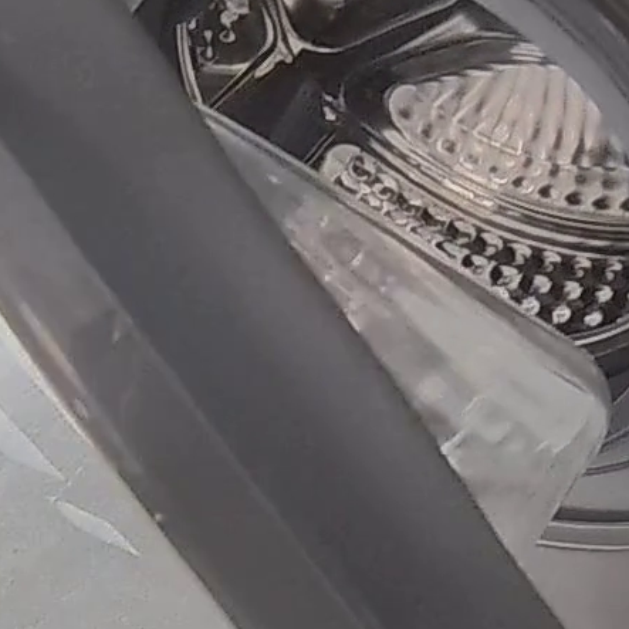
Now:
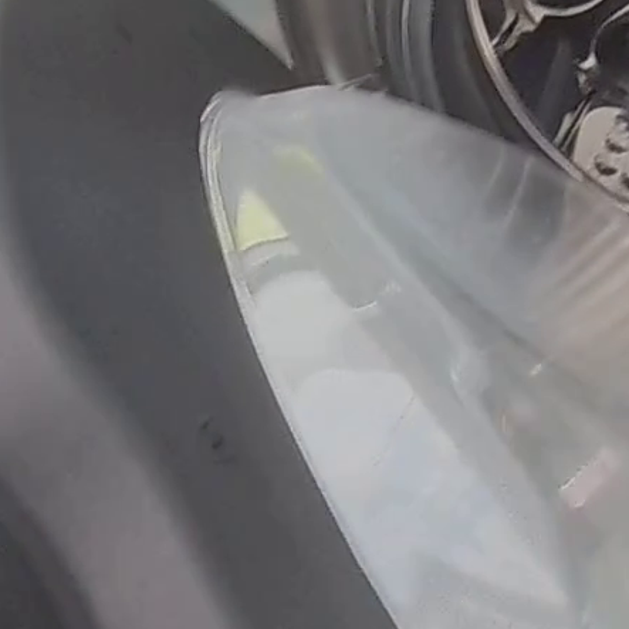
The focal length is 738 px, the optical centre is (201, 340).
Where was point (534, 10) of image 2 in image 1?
[293, 42]
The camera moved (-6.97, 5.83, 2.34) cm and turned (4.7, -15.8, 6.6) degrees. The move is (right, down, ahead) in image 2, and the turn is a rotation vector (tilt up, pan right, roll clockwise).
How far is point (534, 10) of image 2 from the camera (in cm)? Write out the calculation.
Same point in image 1: (293, 42)
Lens distortion: too large to triangulate
Estimated depth: about 60.4 cm
